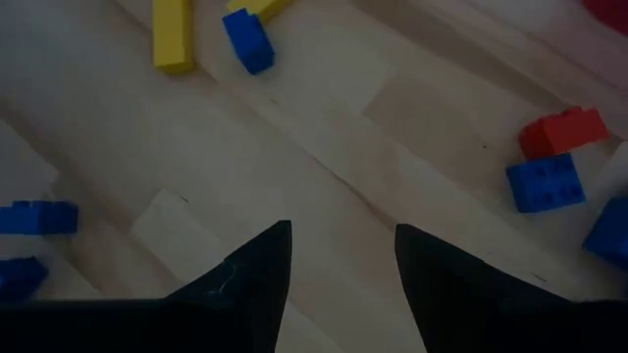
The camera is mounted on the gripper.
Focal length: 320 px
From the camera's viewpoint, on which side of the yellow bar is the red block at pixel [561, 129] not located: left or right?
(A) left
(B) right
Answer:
A
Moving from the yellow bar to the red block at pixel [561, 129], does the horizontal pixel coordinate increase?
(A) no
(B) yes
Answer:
B
